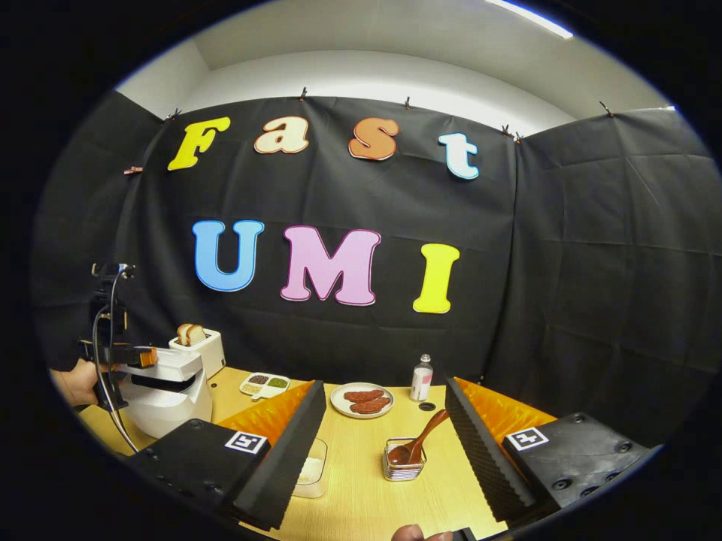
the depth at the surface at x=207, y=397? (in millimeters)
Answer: 458mm
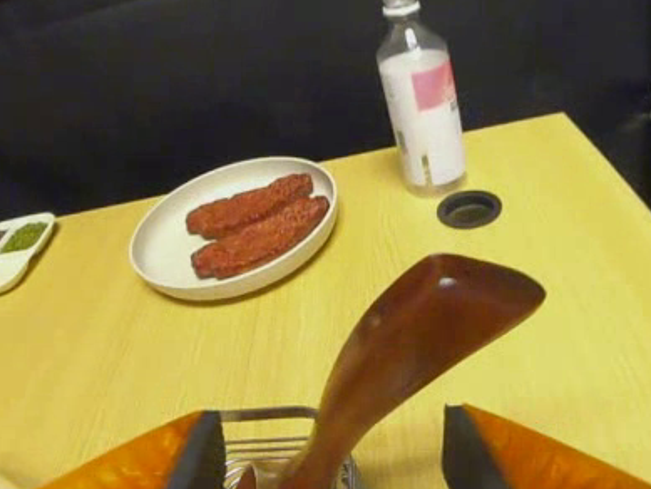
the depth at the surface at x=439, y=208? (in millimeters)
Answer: 447mm
